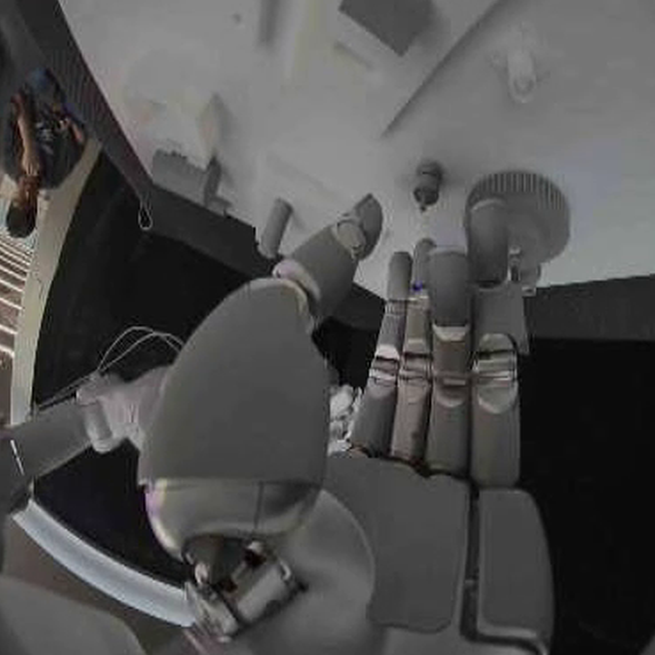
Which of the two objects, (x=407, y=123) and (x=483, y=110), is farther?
(x=407, y=123)

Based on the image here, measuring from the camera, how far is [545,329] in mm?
199

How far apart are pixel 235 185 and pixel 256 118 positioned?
93 millimetres

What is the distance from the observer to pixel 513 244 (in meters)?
0.10

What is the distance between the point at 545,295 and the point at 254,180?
262mm

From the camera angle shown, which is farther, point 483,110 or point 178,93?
point 178,93

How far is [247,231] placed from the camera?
0.32 m

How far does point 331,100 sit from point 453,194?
7.8 centimetres

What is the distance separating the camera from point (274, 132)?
0.12 metres

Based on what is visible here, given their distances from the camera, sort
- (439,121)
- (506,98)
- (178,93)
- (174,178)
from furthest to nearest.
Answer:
(174,178)
(178,93)
(439,121)
(506,98)

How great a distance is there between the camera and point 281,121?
0.12 metres

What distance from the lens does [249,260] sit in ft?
1.54

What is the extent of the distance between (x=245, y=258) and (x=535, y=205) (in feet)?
1.54

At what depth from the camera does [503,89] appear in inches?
2.18

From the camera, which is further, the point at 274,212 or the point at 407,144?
the point at 274,212

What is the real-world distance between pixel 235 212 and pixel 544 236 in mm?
286

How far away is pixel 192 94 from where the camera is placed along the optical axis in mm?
105

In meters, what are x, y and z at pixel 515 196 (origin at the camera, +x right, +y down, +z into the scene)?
(0.085, -0.047, 0.082)

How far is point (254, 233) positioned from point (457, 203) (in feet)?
0.88

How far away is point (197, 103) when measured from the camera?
0.358 ft

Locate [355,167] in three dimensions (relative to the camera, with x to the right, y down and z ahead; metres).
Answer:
(0.016, -0.075, 0.129)

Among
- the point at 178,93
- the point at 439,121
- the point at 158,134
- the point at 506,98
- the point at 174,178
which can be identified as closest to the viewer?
the point at 506,98

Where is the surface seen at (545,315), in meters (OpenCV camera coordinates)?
(0.215, -0.007, 0.178)
